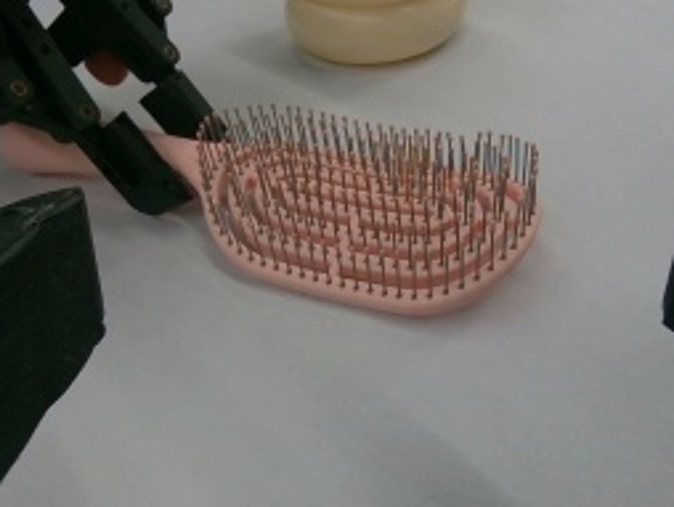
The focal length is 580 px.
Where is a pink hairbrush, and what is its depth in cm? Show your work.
Pixel: (375, 216)
Edges: (198, 192), (535, 235)
Size in pixels = √((535 - 198)² + (235 - 192)²) = 340 px
Actual size ≈ 11.9 cm
Depth = focal length × actual size / size in pixels = 580 × 11.9 / 340 = 20.3 cm
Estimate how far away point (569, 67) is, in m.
0.292
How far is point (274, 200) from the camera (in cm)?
20.3
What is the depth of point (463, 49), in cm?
31.9
